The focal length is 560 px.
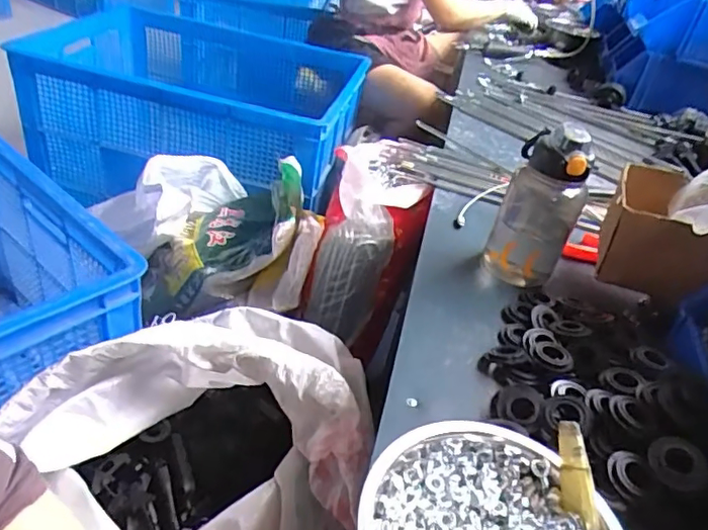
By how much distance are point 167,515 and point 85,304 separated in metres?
0.304

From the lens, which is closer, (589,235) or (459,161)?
(589,235)

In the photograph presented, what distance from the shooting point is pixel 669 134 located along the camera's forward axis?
124.2 cm

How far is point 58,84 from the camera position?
50.06 inches

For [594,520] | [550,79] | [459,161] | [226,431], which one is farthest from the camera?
[550,79]

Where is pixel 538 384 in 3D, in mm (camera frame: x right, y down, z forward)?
(190, 123, 581)

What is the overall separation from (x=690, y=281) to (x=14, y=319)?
78.5cm

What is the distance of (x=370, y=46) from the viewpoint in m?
1.708

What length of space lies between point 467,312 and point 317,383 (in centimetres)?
20.0

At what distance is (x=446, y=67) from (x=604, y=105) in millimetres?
694

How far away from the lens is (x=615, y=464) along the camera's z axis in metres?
0.472

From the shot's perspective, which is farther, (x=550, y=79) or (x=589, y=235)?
(x=550, y=79)

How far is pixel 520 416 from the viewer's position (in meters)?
0.534

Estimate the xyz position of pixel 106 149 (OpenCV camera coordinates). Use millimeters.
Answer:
(-589, -276, 1343)

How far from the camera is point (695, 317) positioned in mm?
618

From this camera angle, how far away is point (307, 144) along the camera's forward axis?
1266 millimetres

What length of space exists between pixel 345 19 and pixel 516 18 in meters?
0.566

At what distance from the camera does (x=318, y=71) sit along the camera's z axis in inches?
64.39

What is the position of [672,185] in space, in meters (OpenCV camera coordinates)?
(0.423, -0.105, 0.749)

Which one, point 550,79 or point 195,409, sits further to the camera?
point 550,79

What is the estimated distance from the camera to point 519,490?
430 millimetres

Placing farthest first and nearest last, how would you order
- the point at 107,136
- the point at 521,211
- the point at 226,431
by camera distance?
1. the point at 107,136
2. the point at 226,431
3. the point at 521,211

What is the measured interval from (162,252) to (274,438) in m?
0.599
